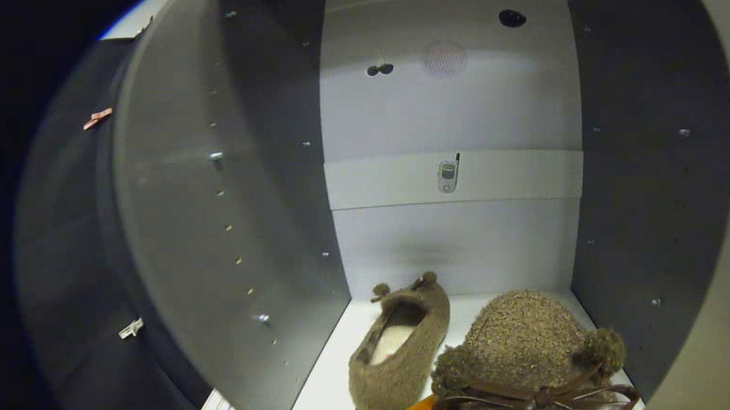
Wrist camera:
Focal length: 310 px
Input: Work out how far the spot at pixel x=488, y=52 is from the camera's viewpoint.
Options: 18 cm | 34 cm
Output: 34 cm
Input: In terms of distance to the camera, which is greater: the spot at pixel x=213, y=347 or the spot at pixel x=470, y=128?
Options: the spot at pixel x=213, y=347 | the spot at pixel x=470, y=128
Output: the spot at pixel x=470, y=128
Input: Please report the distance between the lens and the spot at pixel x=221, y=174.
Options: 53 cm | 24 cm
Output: 24 cm
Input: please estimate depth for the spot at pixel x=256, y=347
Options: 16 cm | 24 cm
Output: 24 cm
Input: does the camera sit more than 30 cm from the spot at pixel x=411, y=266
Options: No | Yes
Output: Yes
